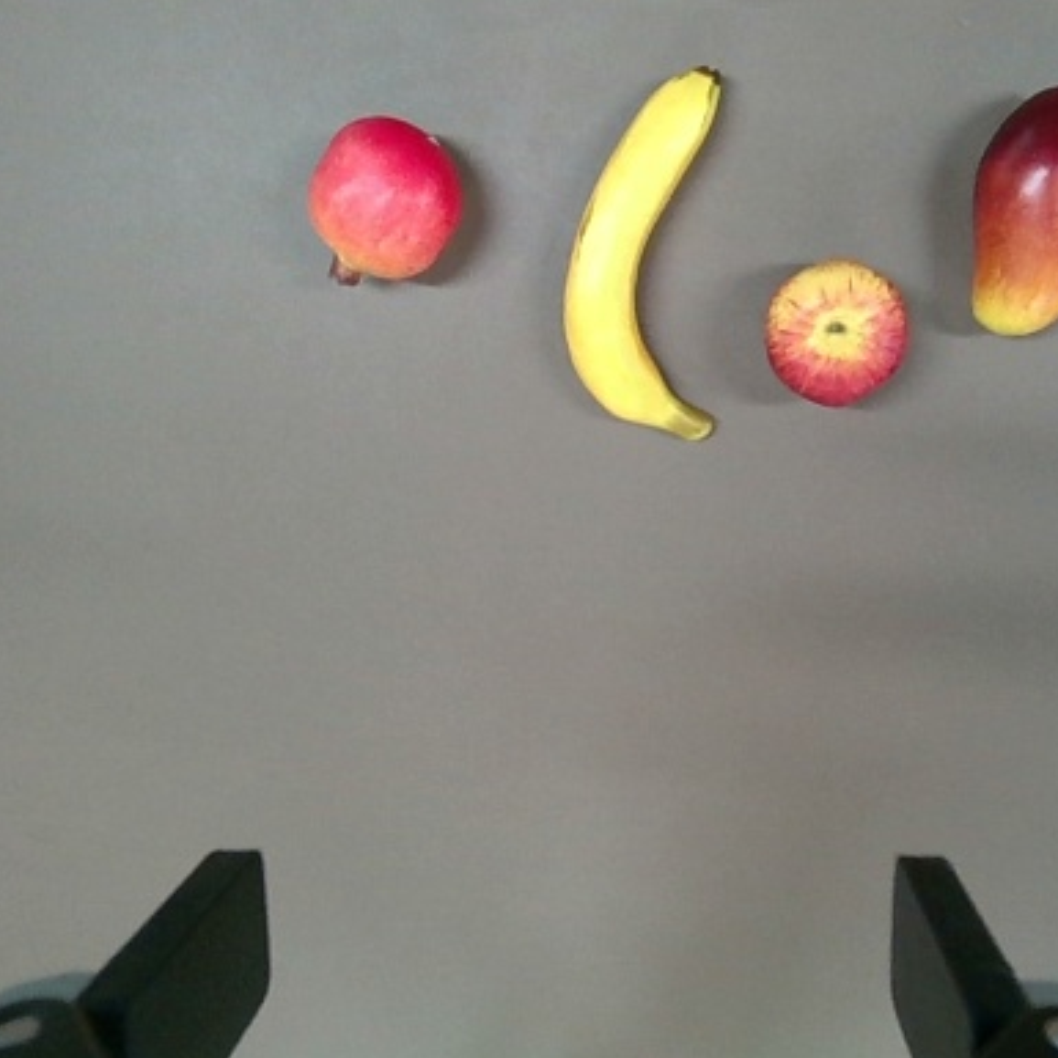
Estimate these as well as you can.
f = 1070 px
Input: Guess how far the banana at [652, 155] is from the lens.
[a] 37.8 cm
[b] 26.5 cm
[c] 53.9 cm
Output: c
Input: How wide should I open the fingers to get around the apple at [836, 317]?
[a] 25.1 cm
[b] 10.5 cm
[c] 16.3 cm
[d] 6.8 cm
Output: d
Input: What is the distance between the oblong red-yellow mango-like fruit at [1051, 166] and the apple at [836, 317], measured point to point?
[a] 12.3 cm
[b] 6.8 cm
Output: a
